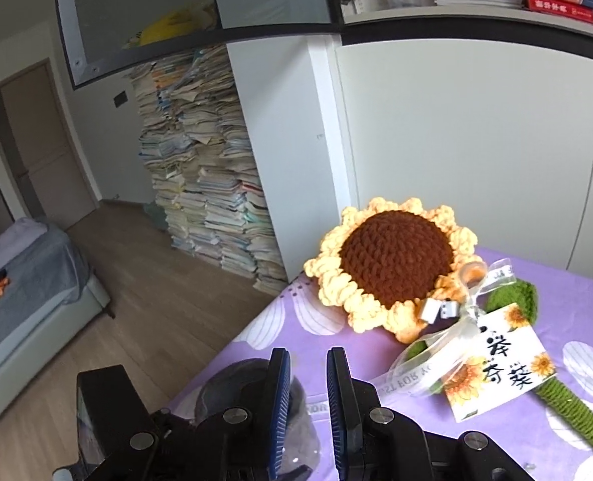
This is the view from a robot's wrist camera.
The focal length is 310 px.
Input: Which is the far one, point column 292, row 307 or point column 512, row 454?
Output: point column 292, row 307
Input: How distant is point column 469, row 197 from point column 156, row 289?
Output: 138.2 centimetres
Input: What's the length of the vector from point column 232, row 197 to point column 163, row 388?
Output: 72.1 centimetres
